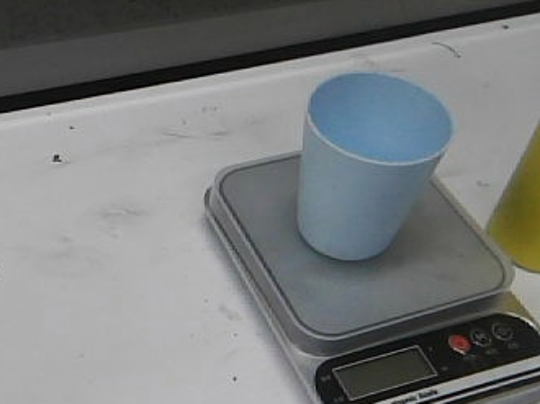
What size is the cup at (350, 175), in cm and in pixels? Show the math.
Actual size ≈ 10.1 cm
Opposite edges: (315, 247), (400, 78)
Size in pixels = √((400 - 315)² + (247 - 78)²) = 189 px
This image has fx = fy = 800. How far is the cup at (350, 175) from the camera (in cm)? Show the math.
Distance = focal length × actual size / size in pixels = 800 × 10.1 / 189 = 42.8 cm
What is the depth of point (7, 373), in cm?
44.4
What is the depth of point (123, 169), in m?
0.56
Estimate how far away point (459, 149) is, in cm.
59.9
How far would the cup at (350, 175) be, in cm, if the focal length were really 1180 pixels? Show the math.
Distance = focal length × actual size / size in pixels = 1180 × 10.1 / 189 = 63.1 cm
